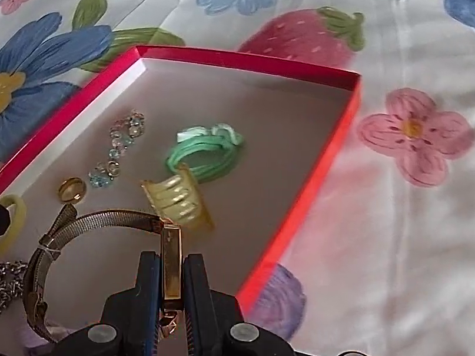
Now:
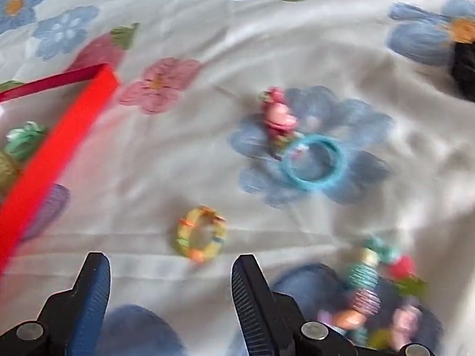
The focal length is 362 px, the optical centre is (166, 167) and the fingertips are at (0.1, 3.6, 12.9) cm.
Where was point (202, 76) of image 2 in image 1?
out of view
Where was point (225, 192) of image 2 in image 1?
out of view
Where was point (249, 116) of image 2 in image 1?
out of view
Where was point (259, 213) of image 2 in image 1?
out of view
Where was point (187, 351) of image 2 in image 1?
out of view
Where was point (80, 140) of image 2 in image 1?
[316, 194]
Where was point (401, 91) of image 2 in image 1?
out of view
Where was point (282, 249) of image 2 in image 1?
out of view
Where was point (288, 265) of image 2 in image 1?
out of view
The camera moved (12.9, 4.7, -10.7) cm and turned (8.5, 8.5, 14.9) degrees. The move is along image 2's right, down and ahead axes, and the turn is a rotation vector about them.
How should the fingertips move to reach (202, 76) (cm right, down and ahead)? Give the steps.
Match in image 1: out of view, so can't triangulate
Depth ≈ 30.0 cm
Right of the camera ≈ 3.0 cm
Down from the camera ≈ -7.8 cm
Offset = (right, down, depth) − fingertips = (3.0, -7.8, 30.0) − (0.1, 3.6, 12.9) = (2.9, -11.4, 17.1) cm
Between the fingers? no
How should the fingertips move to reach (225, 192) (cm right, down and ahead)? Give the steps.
Match in image 1: out of view, so can't triangulate
Depth ≈ 21.2 cm
Right of the camera = (x − centre x) × depth / focal length = (225 − 166) × 21.2 / 362 = 3.5 cm
Down from the camera = (y − centre y) × depth / focal length = (192 − 167) × 21.2 / 362 = 1.5 cm
Offset = (right, down, depth) − fingertips = (3.5, 1.5, 21.2) − (0.1, 3.6, 12.9) = (3.4, -2.1, 8.3) cm
Between the fingers? no
